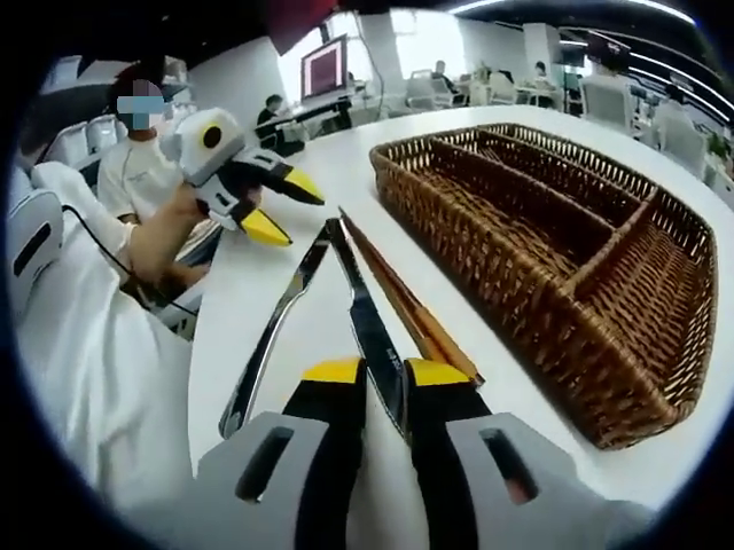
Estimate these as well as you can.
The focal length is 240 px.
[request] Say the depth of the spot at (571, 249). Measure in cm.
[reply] 14.2 centimeters
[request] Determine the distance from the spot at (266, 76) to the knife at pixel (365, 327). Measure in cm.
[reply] 364.7 centimeters
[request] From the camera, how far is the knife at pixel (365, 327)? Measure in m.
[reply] 0.146 meters
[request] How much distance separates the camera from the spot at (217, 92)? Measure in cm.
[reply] 220.6 centimeters
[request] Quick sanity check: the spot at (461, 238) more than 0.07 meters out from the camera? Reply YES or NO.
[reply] YES
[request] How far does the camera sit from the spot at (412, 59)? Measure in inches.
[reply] 105.0 inches
